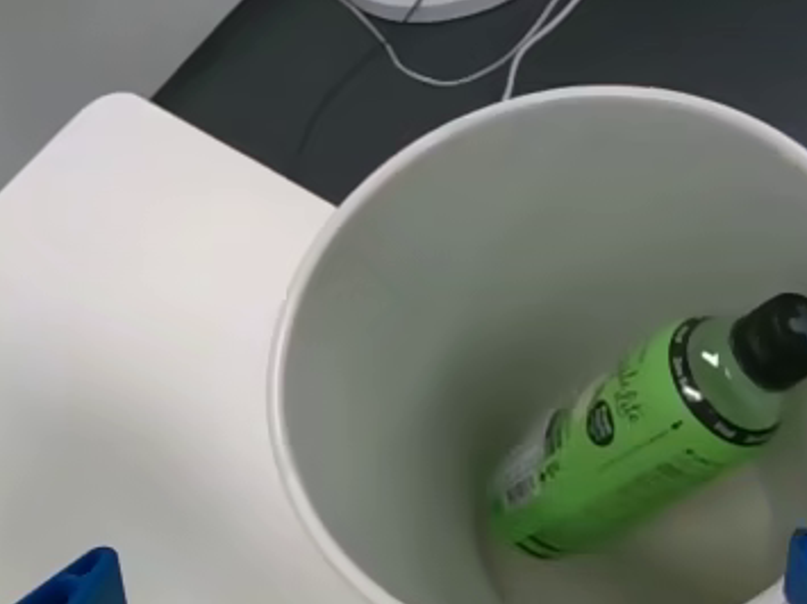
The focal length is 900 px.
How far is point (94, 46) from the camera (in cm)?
166.6
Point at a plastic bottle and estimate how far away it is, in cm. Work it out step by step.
Location: (653, 432)
Edges: (624, 360), (698, 487)
Span in the image = sqrt((698 - 624)^2 + (487 - 360)^2) = 147 px
Real span: about 5.8 cm
Depth = focal length * real span / span in the image = 900 * 5.8 / 147 = 35.5 cm
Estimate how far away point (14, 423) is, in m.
0.616
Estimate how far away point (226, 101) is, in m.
1.765
